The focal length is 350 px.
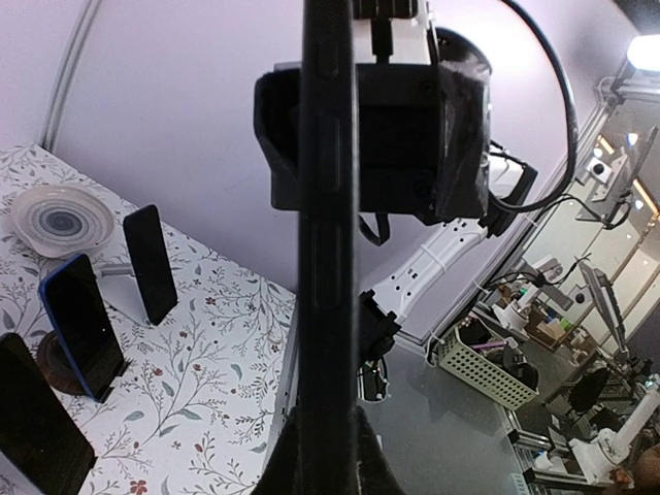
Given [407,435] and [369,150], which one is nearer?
[369,150]

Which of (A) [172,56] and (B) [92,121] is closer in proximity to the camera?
(A) [172,56]

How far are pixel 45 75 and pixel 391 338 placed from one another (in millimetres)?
837

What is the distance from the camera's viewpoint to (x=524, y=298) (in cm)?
121.1

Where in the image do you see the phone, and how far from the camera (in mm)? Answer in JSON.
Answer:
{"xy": [152, 265], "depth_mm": 410}

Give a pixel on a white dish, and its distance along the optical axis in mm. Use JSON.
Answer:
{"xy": [61, 219], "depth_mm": 463}

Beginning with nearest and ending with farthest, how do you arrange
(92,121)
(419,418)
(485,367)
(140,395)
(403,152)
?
(403,152) < (140,395) < (419,418) < (92,121) < (485,367)

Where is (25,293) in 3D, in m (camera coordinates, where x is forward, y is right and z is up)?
(0.333, -0.386, -0.065)

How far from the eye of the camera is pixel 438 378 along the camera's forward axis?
2.320 feet

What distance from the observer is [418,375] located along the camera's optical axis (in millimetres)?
680

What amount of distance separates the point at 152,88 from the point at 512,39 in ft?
2.325

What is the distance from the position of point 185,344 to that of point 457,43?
0.461 metres

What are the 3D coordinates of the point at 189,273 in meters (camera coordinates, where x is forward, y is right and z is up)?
(0.571, -0.235, -0.054)

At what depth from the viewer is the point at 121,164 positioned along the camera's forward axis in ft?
2.151

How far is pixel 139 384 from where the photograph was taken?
1.146ft

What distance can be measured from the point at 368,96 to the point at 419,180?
0.143 ft

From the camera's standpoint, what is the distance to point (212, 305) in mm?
539

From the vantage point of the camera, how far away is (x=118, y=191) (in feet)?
2.220

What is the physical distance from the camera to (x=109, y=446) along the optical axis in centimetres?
26.6
